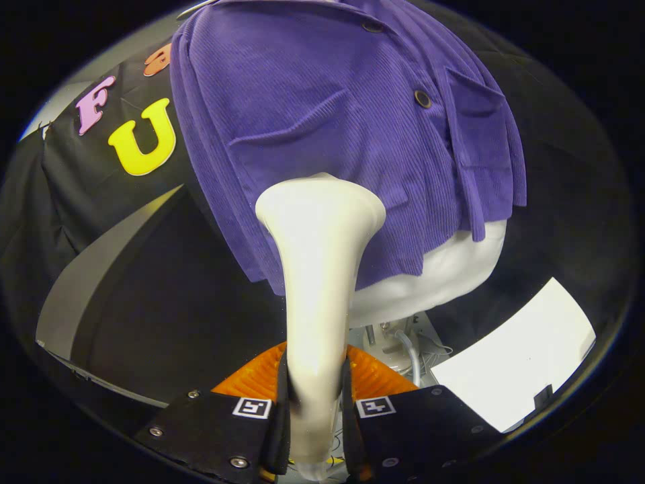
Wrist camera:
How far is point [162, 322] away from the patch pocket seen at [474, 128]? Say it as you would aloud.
Thirty-nine centimetres.

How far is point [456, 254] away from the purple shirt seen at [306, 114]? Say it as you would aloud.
Twenty-six centimetres.

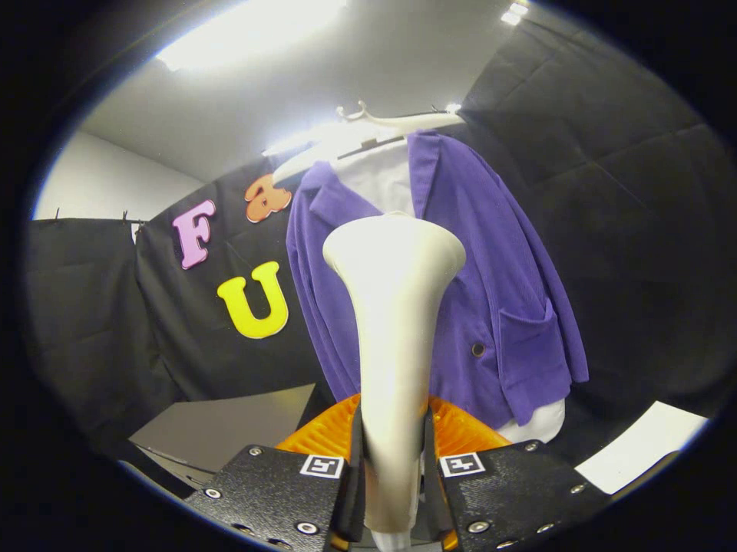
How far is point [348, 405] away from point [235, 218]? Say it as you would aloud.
One hundred fifteen centimetres.

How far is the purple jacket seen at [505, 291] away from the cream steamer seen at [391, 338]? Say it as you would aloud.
Twenty-seven centimetres.

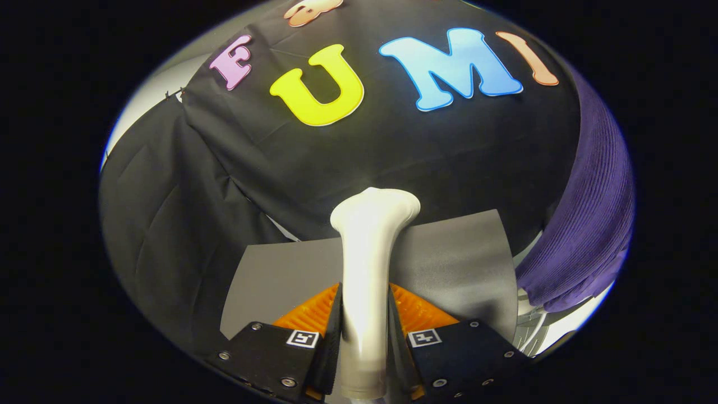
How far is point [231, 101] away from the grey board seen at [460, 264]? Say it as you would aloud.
Ninety centimetres.

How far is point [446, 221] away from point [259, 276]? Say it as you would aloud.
Thirty-six centimetres.

